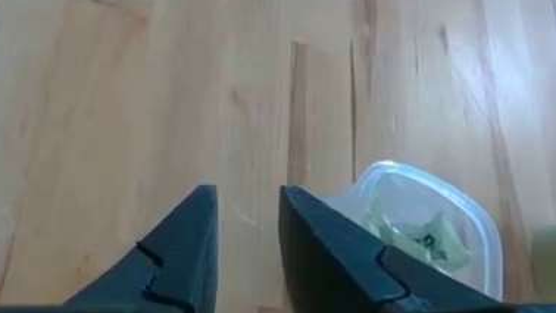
estimated depth of the small bin at (425,225) (cm): 26.4
the point at (533,24) distance to camera (cm): 42.7
sensor-to-point at (84,99) distance (cm): 22.2
the point at (343,127) distance from lens (cm): 29.7
